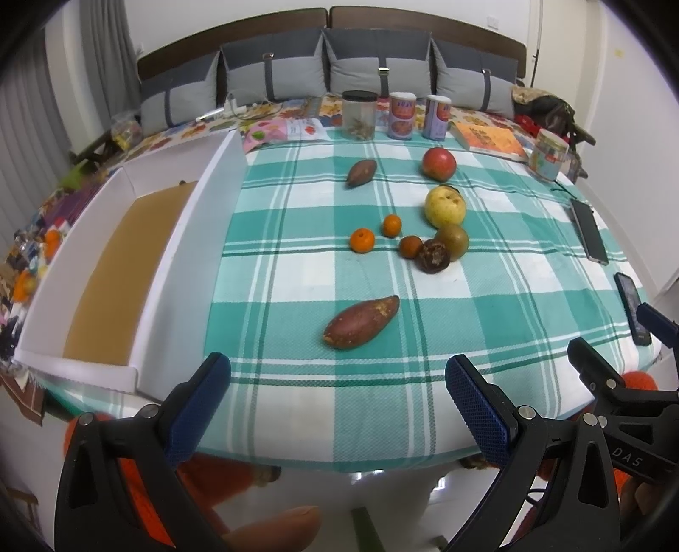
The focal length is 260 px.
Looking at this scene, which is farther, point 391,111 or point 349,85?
point 349,85

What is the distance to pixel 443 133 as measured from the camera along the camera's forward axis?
565 mm

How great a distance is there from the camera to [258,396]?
233mm

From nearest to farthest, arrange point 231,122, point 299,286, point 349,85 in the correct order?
point 299,286 < point 231,122 < point 349,85

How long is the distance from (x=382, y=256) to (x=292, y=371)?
0.183 m

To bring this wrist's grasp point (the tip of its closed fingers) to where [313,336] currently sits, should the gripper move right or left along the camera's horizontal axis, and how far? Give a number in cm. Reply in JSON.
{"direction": "left", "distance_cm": 2.3}

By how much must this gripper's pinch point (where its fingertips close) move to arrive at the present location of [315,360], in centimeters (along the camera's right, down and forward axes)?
(-2.1, 4.5, 12.5)

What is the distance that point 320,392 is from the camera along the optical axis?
0.772 ft

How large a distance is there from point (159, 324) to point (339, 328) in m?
0.162

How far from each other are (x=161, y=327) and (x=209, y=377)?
0.136m

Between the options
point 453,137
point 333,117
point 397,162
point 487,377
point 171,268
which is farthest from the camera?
point 333,117

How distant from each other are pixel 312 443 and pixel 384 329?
138 millimetres

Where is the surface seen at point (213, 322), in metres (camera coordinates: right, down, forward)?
(-0.146, 0.050, 0.285)

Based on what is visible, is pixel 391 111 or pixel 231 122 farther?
pixel 231 122

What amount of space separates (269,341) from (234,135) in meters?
0.379

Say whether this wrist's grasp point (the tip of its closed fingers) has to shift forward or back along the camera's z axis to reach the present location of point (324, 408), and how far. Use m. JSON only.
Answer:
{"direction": "forward", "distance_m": 0.095}

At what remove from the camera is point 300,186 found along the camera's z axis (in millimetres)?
446

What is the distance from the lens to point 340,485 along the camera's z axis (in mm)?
568

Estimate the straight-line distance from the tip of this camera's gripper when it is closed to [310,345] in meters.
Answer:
0.141

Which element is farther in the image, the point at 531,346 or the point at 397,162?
the point at 397,162

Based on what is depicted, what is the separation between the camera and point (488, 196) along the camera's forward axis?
0.424 meters

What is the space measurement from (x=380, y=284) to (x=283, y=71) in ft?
4.301

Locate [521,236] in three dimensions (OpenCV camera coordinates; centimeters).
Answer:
(31.2, -7.4, 35.7)

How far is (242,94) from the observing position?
1062 mm

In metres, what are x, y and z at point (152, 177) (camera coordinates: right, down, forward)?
(-0.412, -0.232, 0.450)

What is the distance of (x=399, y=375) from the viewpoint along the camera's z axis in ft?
0.792

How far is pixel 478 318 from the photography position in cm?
27.5
